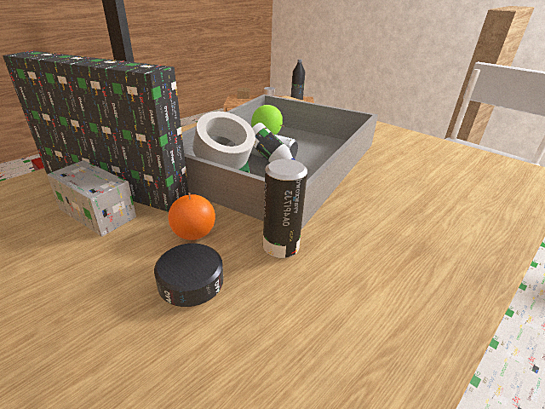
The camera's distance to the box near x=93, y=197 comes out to 47.0 cm.
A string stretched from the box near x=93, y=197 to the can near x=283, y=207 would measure 27.5 cm.
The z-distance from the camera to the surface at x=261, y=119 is 73.8 cm.
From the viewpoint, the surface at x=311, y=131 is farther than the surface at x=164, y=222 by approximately 33.6 cm.
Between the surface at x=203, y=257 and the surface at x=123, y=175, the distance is 24.6 cm.
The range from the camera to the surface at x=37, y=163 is 166.6 cm.
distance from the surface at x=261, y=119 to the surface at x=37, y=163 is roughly 150.7 cm
